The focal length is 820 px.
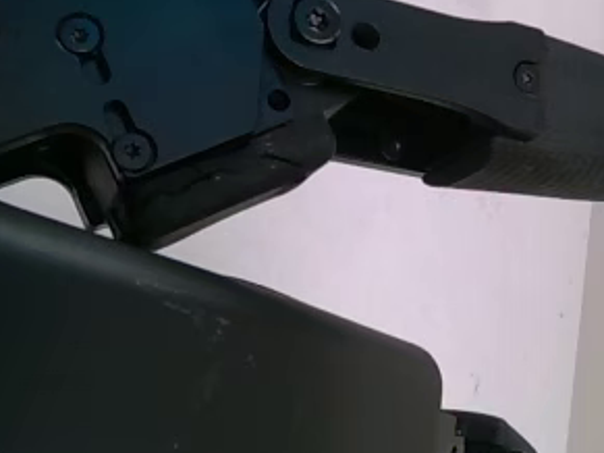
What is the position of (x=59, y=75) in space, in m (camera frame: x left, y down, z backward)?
(0.023, -0.015, -0.080)

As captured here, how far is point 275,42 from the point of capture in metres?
0.086

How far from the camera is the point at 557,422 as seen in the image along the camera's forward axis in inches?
24.08

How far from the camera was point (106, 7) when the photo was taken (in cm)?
8.3

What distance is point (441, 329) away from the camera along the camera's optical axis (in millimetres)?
445

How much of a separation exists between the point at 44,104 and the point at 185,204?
0.017 meters

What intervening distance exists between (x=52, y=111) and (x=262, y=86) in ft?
0.070

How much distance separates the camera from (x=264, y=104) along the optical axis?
3.44 inches

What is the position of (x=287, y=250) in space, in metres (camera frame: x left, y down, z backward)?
(0.005, 0.009, -0.326)

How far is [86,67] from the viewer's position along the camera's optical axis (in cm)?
8.1

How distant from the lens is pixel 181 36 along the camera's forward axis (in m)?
0.085

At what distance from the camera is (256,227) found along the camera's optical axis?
31.0 cm

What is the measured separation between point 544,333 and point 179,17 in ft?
1.798

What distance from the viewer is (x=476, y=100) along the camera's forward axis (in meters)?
0.092

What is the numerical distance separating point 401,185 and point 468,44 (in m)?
0.314

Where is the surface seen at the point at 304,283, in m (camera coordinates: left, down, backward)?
(-0.002, 0.023, -0.338)

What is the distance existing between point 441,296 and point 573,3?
363mm
